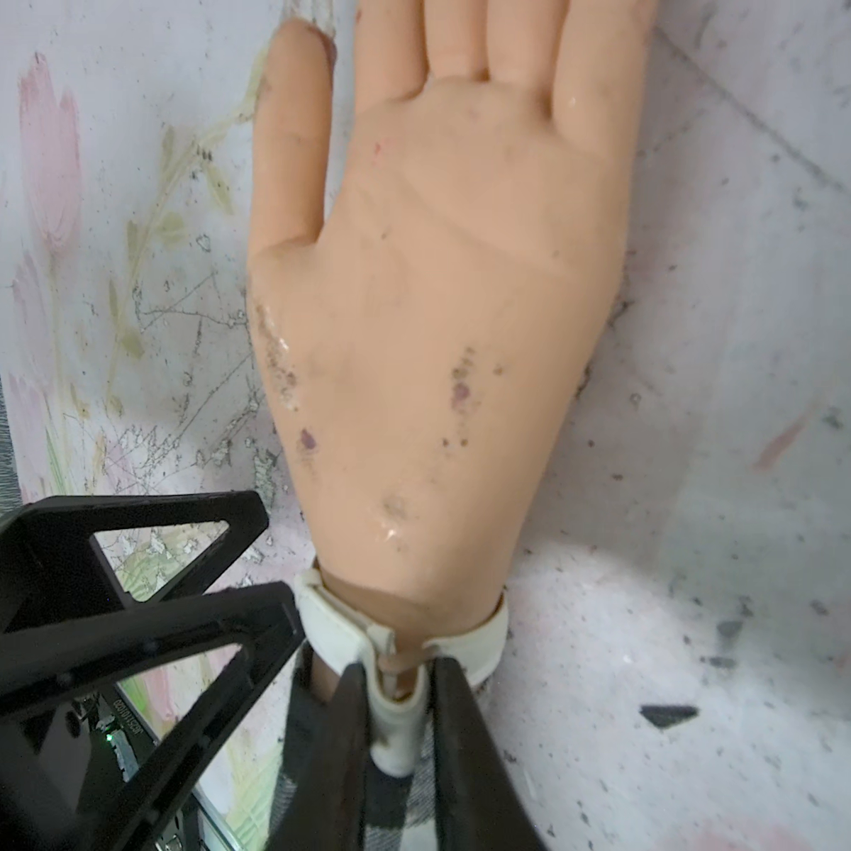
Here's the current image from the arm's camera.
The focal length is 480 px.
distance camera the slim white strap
9.6 cm
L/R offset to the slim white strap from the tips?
left by 1.0 cm
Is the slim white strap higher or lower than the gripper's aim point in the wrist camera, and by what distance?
up by 0.8 cm
